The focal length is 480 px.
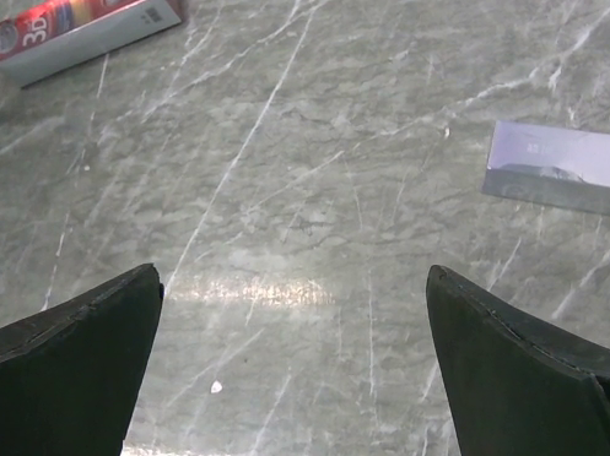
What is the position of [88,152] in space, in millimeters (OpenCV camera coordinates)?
(-208, -73, 462)

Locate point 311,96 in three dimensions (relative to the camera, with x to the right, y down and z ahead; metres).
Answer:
(0.005, -0.115, 0.418)

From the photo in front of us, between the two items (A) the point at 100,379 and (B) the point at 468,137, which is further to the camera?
(B) the point at 468,137

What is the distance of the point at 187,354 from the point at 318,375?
0.106 metres

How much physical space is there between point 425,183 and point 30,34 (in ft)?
1.373

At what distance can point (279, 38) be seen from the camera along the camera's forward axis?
0.445 m

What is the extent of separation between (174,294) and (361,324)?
15.4cm

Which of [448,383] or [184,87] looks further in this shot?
[184,87]

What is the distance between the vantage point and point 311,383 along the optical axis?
347mm

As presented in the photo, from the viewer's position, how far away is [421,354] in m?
0.334

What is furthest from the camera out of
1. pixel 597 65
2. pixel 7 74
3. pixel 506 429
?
pixel 7 74

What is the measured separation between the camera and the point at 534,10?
0.389 metres

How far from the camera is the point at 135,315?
12.9cm

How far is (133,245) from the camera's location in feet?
1.375

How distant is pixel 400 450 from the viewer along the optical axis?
320mm

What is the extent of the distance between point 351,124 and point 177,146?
160 millimetres

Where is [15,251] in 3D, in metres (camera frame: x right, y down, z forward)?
(-0.271, 0.022, 0.450)

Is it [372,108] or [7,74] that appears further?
[7,74]

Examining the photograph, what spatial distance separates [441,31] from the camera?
1.327ft

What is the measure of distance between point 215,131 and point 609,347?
0.344 meters

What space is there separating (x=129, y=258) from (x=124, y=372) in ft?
1.025

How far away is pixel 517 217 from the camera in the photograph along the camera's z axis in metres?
0.344

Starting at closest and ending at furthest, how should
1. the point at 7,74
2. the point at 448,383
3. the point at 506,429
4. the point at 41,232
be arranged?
the point at 506,429 < the point at 448,383 < the point at 41,232 < the point at 7,74
